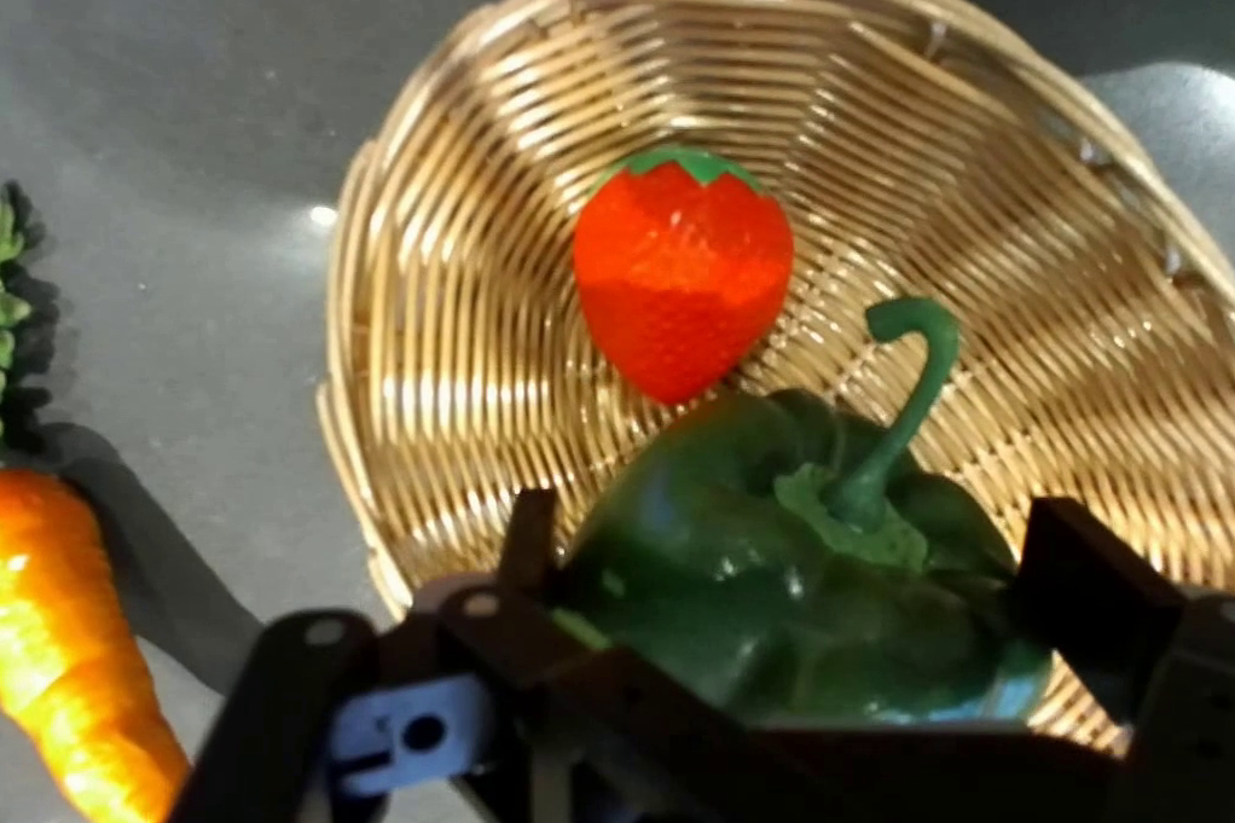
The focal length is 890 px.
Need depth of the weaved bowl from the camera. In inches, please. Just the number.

7.4

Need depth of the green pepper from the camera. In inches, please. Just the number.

5.3

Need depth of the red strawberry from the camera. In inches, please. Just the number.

6.8

